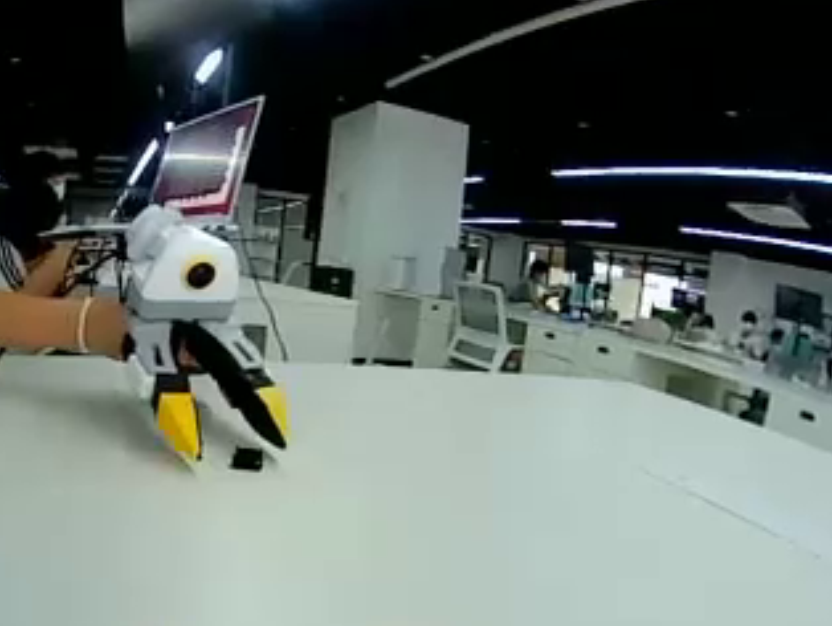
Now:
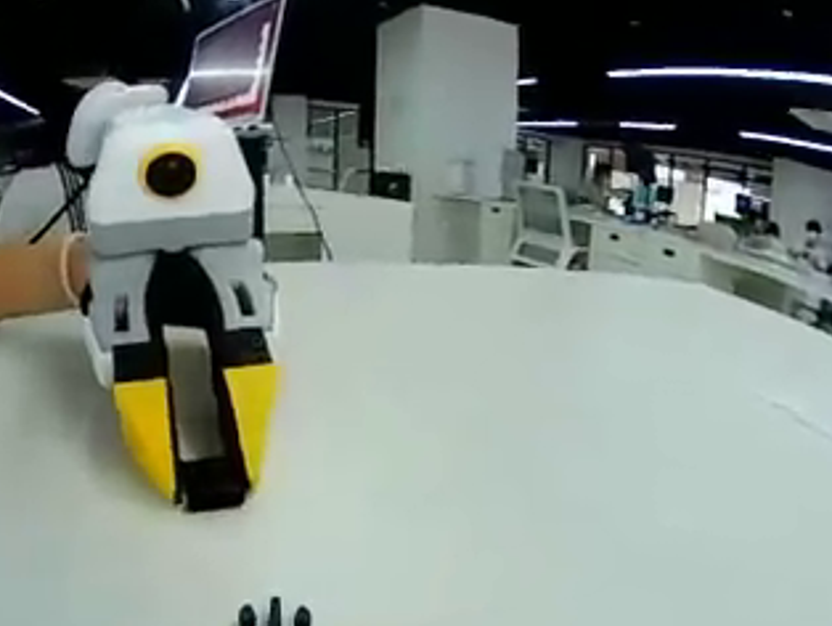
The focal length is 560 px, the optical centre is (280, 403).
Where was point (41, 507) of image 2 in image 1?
[83, 566]
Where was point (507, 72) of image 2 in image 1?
[454, 170]
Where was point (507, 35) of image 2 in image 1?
[457, 134]
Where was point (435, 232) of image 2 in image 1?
[376, 328]
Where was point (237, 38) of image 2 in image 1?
[211, 135]
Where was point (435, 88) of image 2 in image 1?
[384, 185]
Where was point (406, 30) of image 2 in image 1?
[361, 125]
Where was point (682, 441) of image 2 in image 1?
[600, 523]
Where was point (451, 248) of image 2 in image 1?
[390, 344]
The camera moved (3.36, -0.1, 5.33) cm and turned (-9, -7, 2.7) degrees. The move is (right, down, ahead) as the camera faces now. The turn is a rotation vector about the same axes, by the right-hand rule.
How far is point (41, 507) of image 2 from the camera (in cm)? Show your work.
In image 1: (83, 566)
Lens distortion: too large to triangulate
Depth ≈ 19.1 cm
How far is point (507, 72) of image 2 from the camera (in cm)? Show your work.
In image 1: (454, 170)
Lens distortion: too large to triangulate
Depth ≈ 392.7 cm
